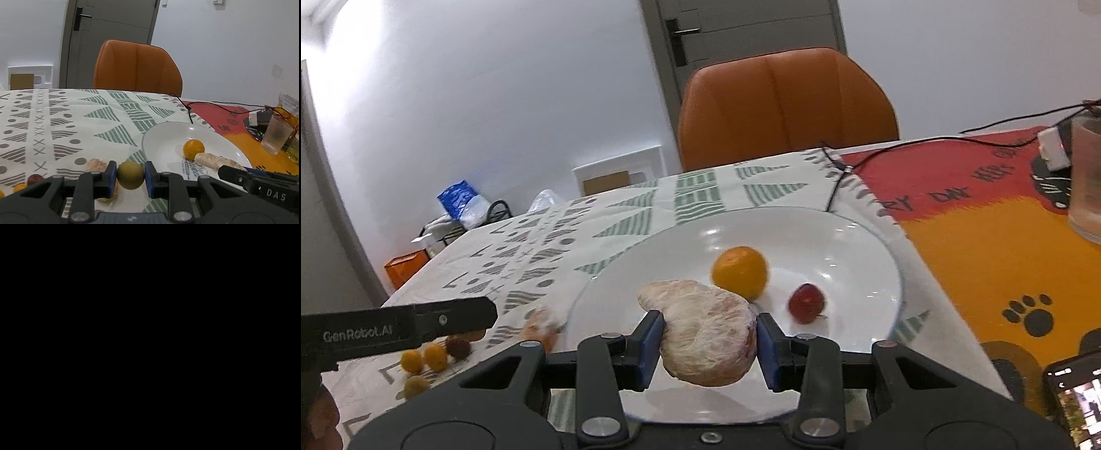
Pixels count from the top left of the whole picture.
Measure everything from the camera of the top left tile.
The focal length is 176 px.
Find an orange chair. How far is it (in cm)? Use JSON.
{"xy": [137, 68], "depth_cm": 83.8}
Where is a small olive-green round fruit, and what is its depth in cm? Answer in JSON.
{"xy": [130, 174], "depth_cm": 12.7}
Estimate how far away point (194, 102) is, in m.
0.638
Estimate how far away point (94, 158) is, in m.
0.263
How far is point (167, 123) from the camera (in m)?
0.339
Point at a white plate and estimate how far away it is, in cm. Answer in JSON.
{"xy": [164, 136], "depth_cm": 32.2}
